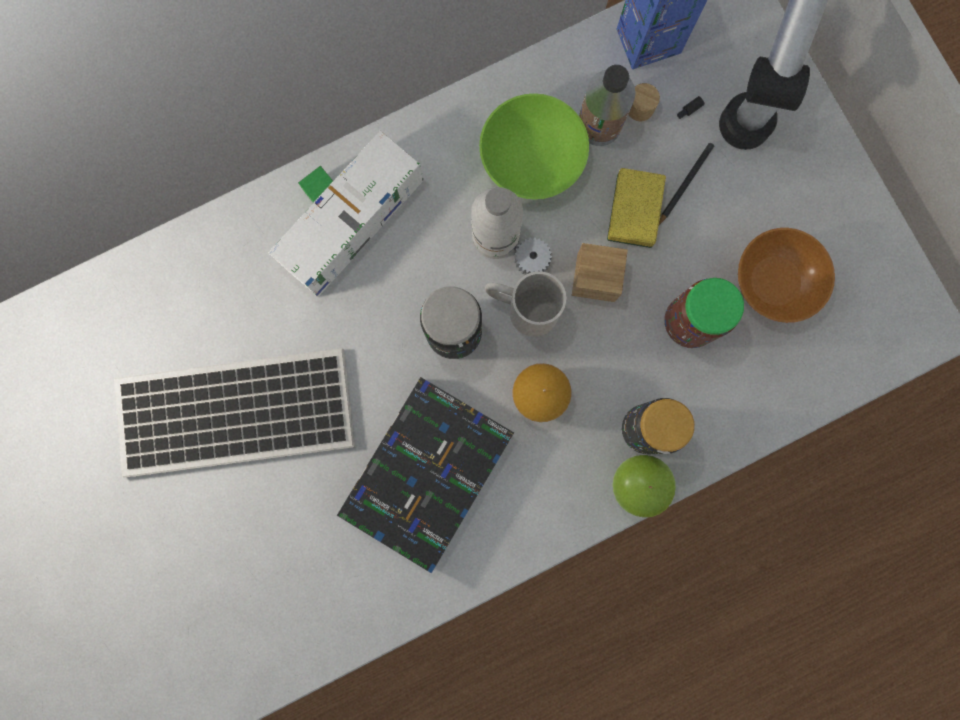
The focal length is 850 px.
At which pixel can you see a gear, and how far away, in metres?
[533,250], 1.119 metres

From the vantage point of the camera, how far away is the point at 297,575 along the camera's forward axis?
109.4 cm

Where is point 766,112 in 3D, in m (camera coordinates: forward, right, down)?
(1.067, 0.359, -0.310)

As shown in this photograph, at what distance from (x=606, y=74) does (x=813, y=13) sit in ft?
0.777

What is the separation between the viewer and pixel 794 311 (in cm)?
111.6

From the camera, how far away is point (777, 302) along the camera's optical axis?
1130 mm

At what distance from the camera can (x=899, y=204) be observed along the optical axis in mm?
1217

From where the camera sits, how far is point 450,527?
1069 mm

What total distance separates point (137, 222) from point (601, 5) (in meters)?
1.052

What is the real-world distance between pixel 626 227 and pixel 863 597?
51.18 inches

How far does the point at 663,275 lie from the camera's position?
1.139 metres

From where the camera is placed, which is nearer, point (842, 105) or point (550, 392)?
point (550, 392)

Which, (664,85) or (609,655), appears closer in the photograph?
(664,85)

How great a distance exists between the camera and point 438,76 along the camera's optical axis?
1730 millimetres

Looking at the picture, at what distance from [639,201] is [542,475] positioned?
38.2 centimetres

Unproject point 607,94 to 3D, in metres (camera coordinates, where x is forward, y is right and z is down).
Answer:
(1.034, 0.155, -0.322)

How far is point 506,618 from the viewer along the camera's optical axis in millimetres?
1951

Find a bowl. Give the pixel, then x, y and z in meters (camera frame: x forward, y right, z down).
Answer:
(534, 146), at (1.155, 0.074, -0.290)

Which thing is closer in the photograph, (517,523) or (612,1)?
(517,523)
